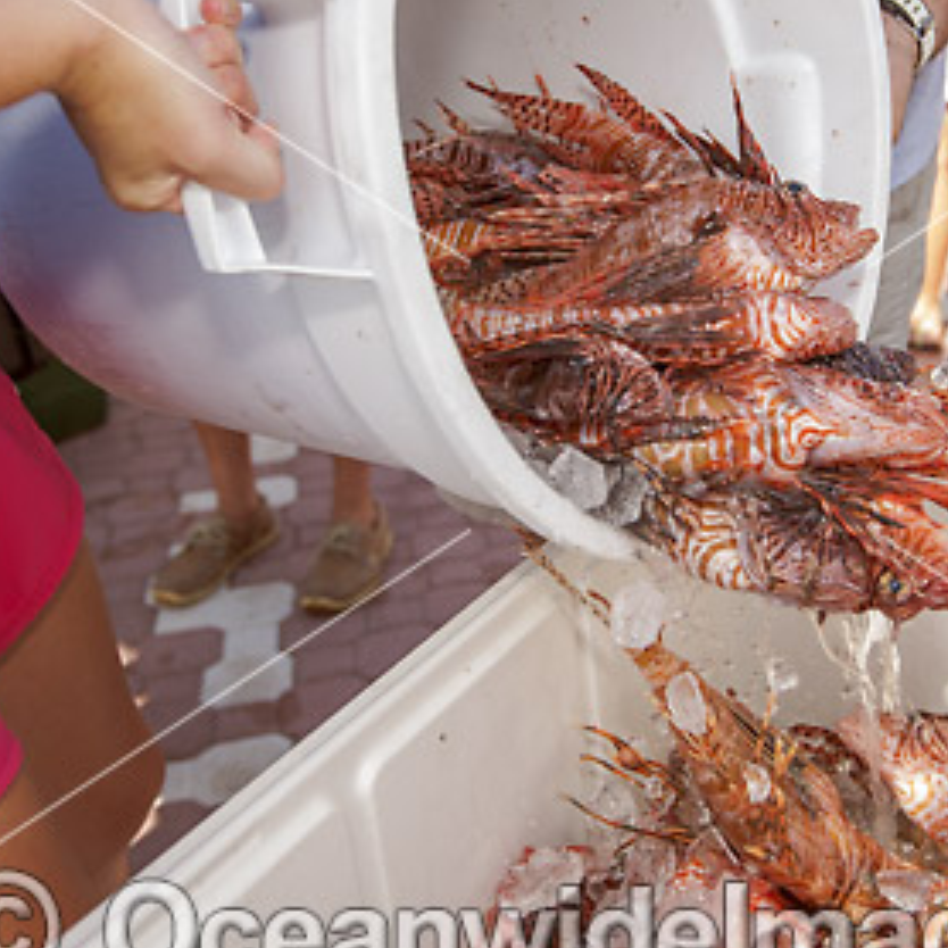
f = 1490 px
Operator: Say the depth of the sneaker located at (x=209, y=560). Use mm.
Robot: About 2275 millimeters.
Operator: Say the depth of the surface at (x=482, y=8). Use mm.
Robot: About 1307 millimeters.
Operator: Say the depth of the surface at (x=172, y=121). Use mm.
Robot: About 857 millimeters.
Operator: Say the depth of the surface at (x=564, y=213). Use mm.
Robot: About 1166 millimeters.
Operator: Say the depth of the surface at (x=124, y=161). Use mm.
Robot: About 873 millimeters.
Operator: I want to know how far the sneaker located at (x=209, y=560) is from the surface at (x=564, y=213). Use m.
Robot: About 1.330 meters.
